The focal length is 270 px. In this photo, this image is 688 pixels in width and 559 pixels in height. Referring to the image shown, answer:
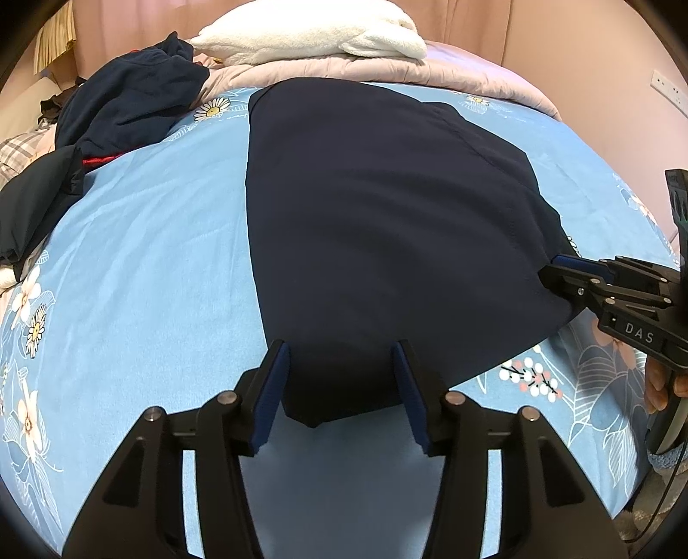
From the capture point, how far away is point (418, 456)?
106mm

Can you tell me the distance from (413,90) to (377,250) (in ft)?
1.646

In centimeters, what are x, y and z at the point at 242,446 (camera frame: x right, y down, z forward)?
(-2.9, 4.6, 6.1)

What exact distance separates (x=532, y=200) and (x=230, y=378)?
0.805ft

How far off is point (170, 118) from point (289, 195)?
38.7 cm

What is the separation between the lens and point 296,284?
0.134 metres

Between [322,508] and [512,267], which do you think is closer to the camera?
[322,508]

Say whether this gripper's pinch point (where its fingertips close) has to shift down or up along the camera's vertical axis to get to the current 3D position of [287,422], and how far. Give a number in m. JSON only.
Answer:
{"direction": "down", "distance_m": 0.033}

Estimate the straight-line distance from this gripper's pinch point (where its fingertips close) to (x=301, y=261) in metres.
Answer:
0.052

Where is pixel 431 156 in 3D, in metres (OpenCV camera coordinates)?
(0.066, -0.097, 0.178)

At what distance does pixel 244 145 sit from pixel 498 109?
53.8 centimetres

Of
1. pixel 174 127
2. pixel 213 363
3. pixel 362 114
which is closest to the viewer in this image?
pixel 213 363

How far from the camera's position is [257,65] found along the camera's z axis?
1.333 ft

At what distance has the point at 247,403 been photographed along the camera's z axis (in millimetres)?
73

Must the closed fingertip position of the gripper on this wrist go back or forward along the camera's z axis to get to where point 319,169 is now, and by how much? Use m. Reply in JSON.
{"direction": "forward", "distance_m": 0.037}

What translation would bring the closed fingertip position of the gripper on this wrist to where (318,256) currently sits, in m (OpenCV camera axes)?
(-0.013, -0.049, 0.007)

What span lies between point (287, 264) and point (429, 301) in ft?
0.253

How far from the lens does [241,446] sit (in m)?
0.061

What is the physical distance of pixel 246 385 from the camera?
0.271 feet

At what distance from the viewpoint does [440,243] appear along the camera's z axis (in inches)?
5.58

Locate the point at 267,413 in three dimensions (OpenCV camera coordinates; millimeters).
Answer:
(-26, 43, 79)

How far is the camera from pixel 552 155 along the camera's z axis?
30.9cm

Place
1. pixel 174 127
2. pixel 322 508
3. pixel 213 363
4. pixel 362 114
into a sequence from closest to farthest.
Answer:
pixel 322 508 → pixel 213 363 → pixel 362 114 → pixel 174 127

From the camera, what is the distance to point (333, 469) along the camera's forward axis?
0.104 metres

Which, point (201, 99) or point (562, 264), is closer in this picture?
point (562, 264)

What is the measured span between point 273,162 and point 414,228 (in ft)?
0.393
